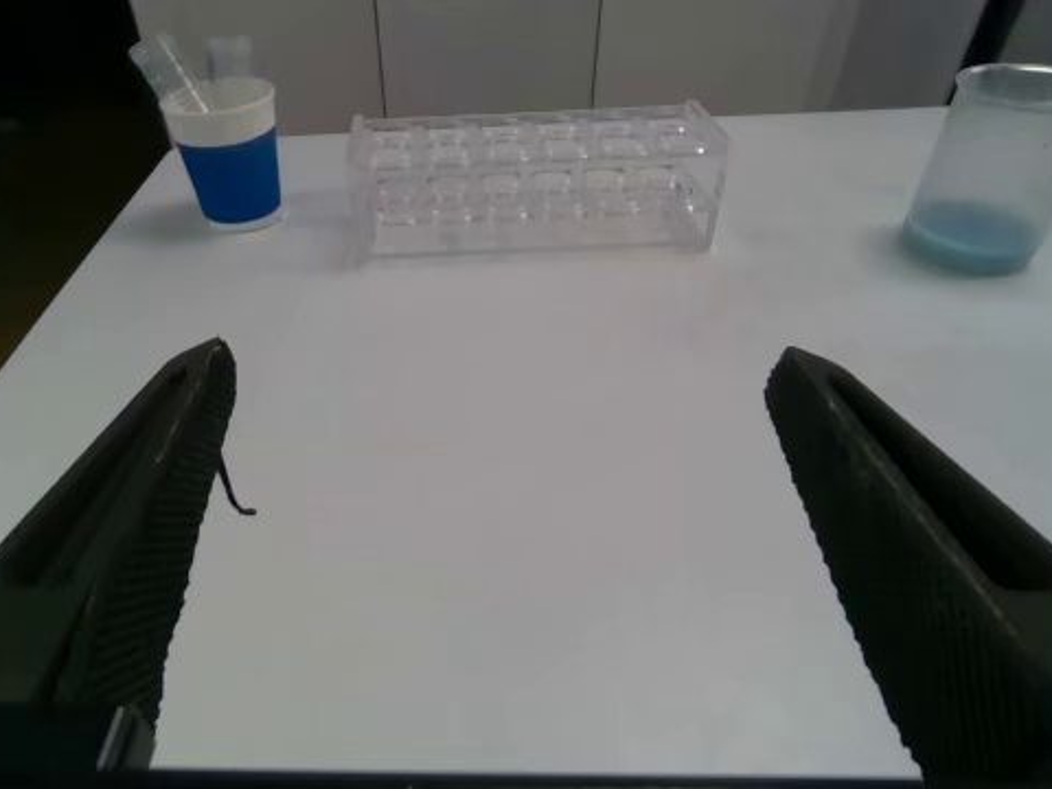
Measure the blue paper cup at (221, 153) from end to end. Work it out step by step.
Real size ≈ 10.5 cm
Opposite edges: (216, 83), (227, 231)
Apparent size = √((227 - 216)² + (231 - 83)²) = 148 px
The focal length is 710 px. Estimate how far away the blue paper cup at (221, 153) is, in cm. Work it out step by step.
Depth = focal length × real size / apparent size = 710 × 10.5 / 148 = 50.4 cm
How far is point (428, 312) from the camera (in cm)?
43.2
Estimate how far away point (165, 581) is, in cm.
8.6
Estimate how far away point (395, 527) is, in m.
0.31
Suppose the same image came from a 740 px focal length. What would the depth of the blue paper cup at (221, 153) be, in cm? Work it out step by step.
Depth = focal length × real size / apparent size = 740 × 10.5 / 148 = 52.5 cm
